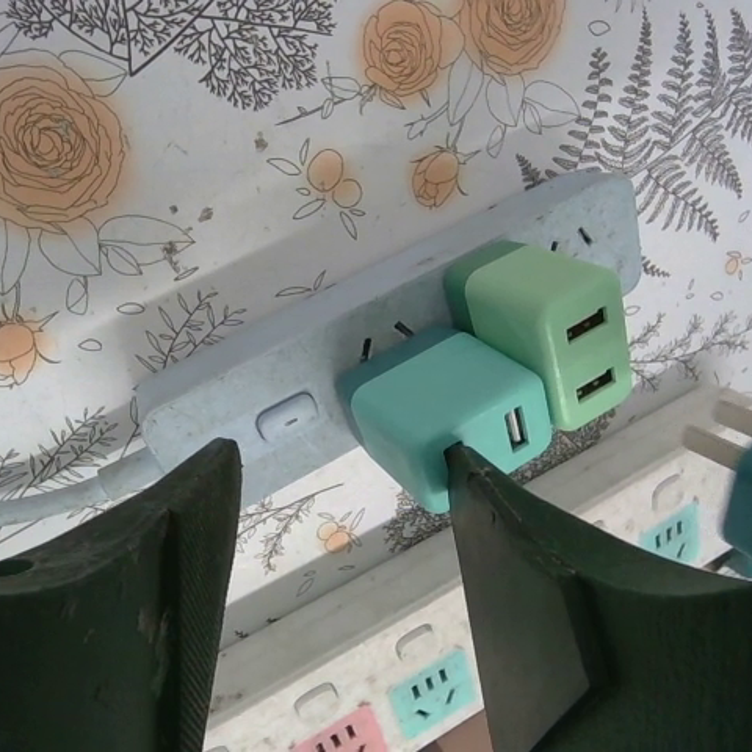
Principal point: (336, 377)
**Where would the grey strip be in the camera's coordinate system (x right, y forward, z up)? Give x, y, z in cm.**
(-0.7, 17.4, 0.7)

